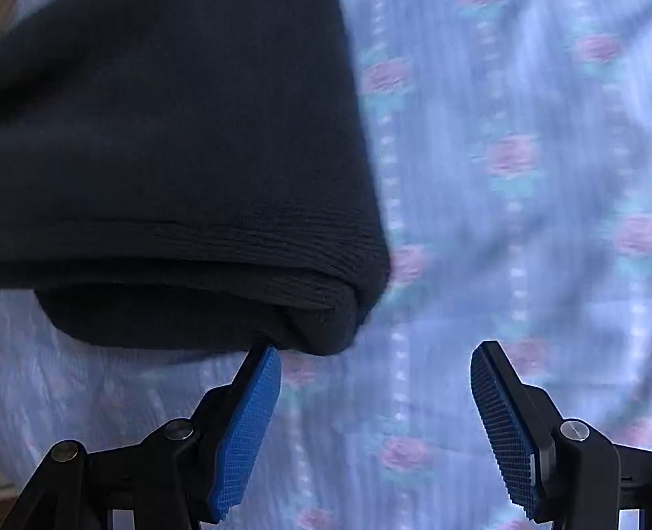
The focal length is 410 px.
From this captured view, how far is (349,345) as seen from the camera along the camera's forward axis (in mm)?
181

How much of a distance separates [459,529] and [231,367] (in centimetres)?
13.8

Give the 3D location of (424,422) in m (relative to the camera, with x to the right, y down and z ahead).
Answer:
(0.041, 0.068, 0.165)

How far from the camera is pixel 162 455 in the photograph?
71mm

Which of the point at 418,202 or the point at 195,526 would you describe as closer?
the point at 195,526

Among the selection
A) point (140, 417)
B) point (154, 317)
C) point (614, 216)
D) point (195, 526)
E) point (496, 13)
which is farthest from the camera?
point (140, 417)

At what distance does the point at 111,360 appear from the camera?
257mm

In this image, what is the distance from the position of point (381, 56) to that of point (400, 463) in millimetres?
189

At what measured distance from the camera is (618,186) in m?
0.13

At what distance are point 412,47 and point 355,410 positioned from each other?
170 mm

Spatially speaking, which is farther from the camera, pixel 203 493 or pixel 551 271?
pixel 551 271

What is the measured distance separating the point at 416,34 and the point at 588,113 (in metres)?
0.09

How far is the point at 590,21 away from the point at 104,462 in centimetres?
23.5

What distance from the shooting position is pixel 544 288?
5.74 inches

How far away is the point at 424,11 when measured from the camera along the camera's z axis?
17.1 cm

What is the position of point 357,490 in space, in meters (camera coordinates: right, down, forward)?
(0.013, 0.108, 0.177)

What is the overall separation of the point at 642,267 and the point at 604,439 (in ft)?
0.33

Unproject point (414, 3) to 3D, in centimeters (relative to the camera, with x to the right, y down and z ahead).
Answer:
(4.1, -13.0, 17.3)

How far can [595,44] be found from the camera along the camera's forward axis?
13.6 centimetres

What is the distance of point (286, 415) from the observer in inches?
7.66

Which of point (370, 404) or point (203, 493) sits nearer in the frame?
point (203, 493)

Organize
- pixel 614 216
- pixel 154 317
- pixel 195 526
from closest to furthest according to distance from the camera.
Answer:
pixel 195 526
pixel 614 216
pixel 154 317

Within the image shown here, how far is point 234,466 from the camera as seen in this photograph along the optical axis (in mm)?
79
